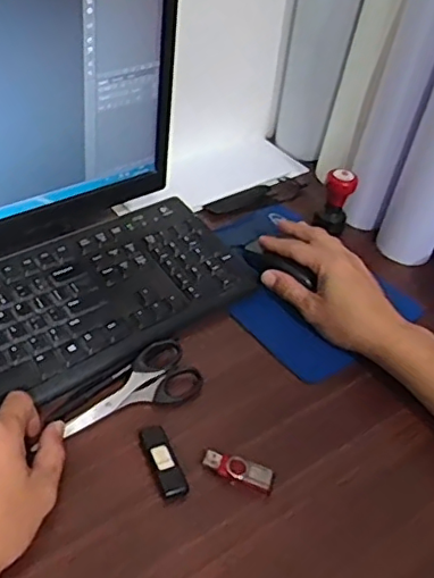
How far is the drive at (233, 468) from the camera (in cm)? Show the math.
Edges: (202, 457), (273, 482)
Actual span ≈ 5.7 cm
Apparent span = sqrt((273 - 202)^2 + (482 - 457)^2) = 75 px
Focal length ≈ 640 px
Distance from the camera = focal length * actual span / apparent span = 640 * 5.7 / 75 = 48.6 cm
